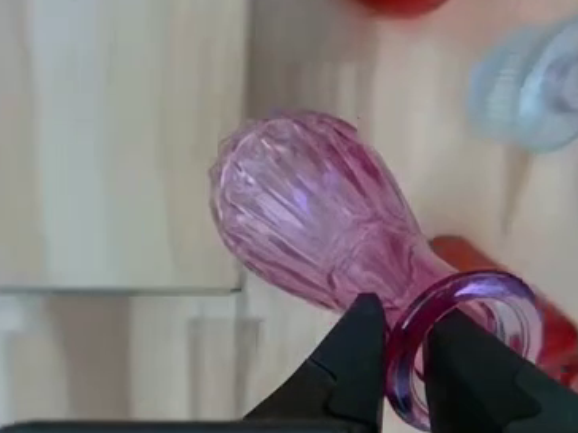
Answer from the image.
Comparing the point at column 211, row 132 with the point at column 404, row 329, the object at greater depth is the point at column 211, row 132.
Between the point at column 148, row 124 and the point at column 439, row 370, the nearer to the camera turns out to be the point at column 439, row 370.
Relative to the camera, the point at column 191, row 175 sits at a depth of 249 mm.
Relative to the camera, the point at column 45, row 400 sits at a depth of 322 mm.
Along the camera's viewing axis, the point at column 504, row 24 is 283 mm out.
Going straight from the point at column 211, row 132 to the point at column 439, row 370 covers 184 mm.
